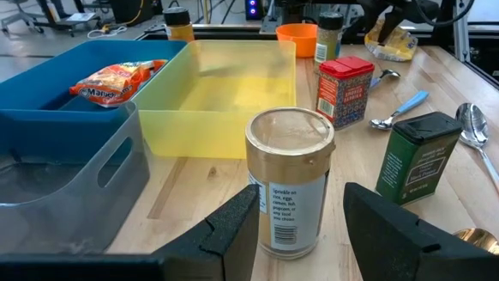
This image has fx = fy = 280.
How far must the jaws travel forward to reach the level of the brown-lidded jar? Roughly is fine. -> 60mm
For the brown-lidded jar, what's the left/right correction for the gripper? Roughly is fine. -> 3mm left
